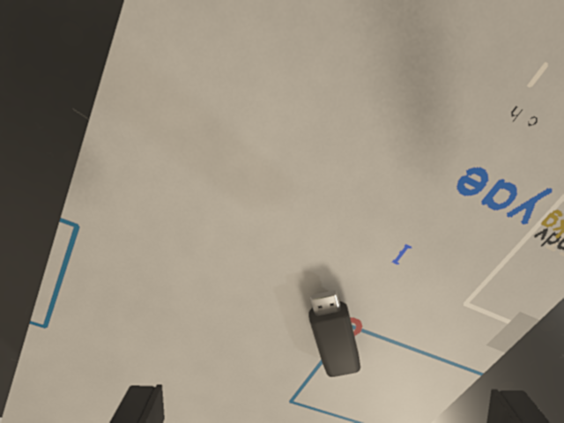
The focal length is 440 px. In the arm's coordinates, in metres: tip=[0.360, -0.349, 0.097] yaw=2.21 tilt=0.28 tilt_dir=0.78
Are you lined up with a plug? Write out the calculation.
Plug: pixel (334, 334)
Where the gripper would land: (316, 330)
Gap right in the image ≈ 0.005 m
Gap up in the image ≈ -0.001 m
Image right, in the arm's axes = (cos(yaw), sin(yaw)) = (cos(2.21), sin(2.21)) = (-0.597, 0.803)
Image up, in the arm's axes = (-sin(yaw), cos(yaw)) = (-0.803, -0.597)
Move = gap right × image right + gap up × image up = 0.005 × (-0.597, 0.803) + (-0.001) × (-0.803, -0.597) = (-0.002, 0.005) m
Goal = tip + move = (0.360, -0.349) + (-0.002, 0.005) = (0.358, -0.344) m
Length of the move = √((-0.002)² + 0.005²) = 0.005 m
Lined up (within 0.02 m)? 0.005 < 0.02, so yes
